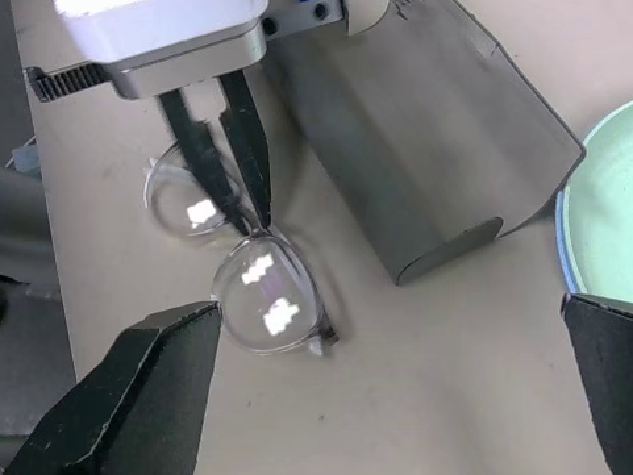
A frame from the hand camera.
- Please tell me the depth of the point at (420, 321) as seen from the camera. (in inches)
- Maybe 9.4in.
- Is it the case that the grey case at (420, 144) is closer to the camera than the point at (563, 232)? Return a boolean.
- False
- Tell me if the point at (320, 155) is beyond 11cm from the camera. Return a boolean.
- True
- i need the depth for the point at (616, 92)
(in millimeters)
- 297mm, roughly.
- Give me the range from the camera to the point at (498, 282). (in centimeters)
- I'd estimate 24.3cm.
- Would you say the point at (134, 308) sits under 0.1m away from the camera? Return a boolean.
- False
